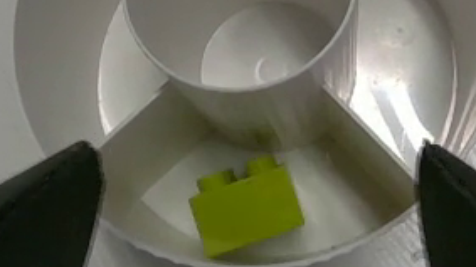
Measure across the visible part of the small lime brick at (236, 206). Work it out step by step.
Real size ≈ 3.4 cm
Endpoints: (195, 221), (295, 187)
Size in pixels = sqrt((295 - 195)^2 + (221 - 187)^2) = 106 px
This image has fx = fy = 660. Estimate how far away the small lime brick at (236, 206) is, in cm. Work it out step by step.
Distance = focal length * real size / size in pixels = 660 * 3.4 / 106 = 21.2 cm
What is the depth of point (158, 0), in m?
0.198
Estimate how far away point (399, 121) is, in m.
0.259
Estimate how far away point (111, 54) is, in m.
0.268
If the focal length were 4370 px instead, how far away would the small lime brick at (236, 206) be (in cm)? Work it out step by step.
Distance = focal length * real size / size in pixels = 4370 * 3.4 / 106 = 140.2 cm
